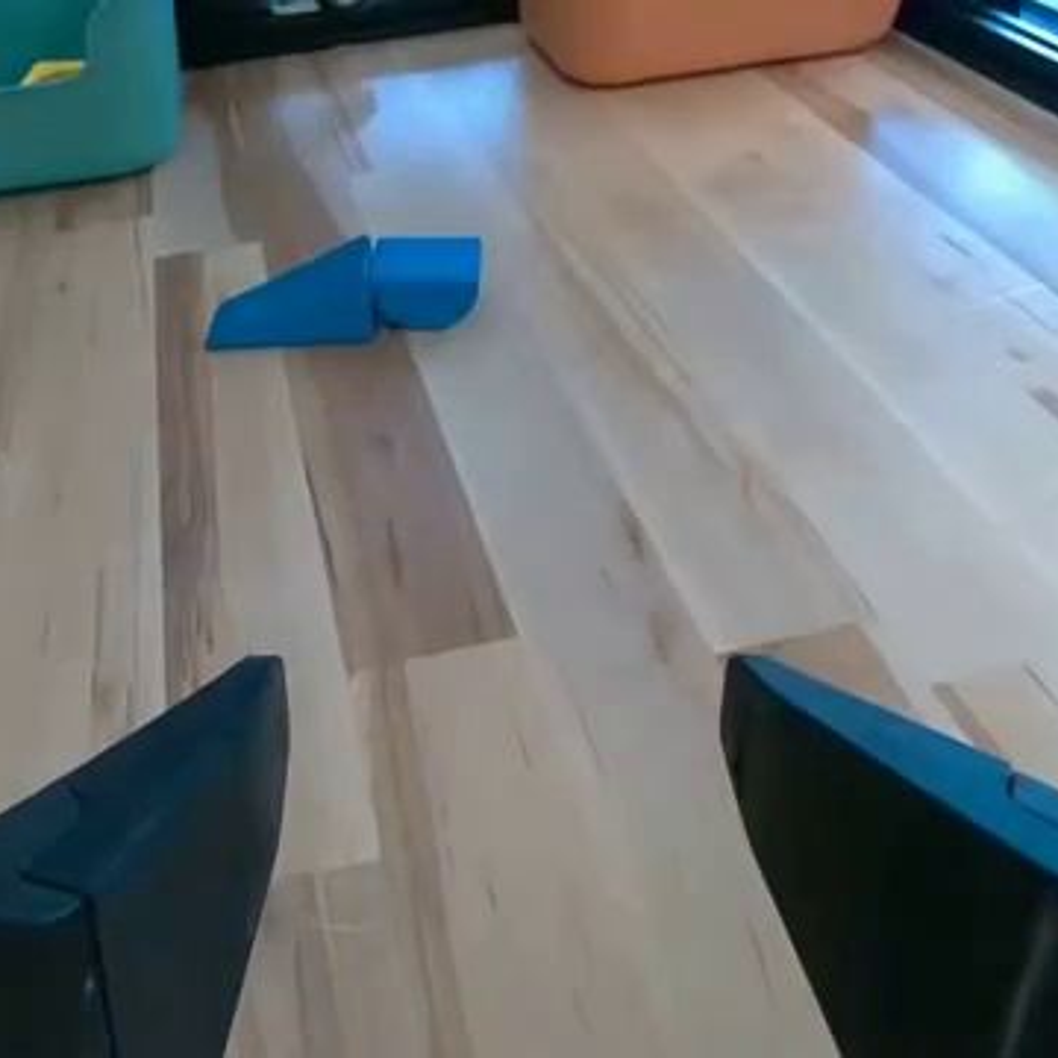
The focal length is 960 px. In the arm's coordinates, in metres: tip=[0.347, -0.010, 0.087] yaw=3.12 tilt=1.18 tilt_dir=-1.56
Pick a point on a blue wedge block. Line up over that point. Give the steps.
Blue wedge block: at (345, 289)
Where the gripper would land: (524, 1020)
Error right in the image ≈ -0.046 m
Error up in the image ≈ 0.230 m
Image right, in the arm's axes = (cos(yaw), sin(yaw)) = (cos(3.12), sin(3.12)) = (-1.000, 0.022)
Image up, in the arm's axes = (-sin(yaw), cos(yaw)) = (-0.022, -1.000)
Move = error right × image right + error up × image up = -0.046 × (-1.000, 0.022) + 0.230 × (-0.022, -1.000) = (0.041, -0.231) m
New position = tip + move = (0.347, -0.010) + (0.041, -0.231) = (0.388, -0.241) m
Distance to move = √(0.041² + (-0.231)²) = 0.235 m
Lined up before the move (within 0.02 m)? 0.235 ≥ 0.02, so no
